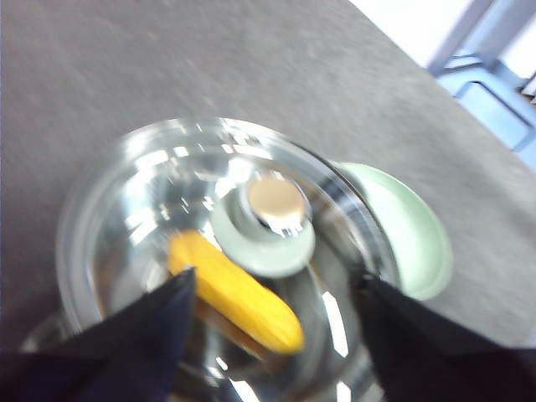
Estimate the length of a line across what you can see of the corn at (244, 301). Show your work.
Real size ≈ 11.1 cm
Opposite edges: (169, 242), (301, 347)
Size in the image = √((301 - 169)² + (347 - 242)²) = 169 px
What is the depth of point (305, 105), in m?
0.64
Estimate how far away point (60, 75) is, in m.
0.51
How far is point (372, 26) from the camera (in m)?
0.94
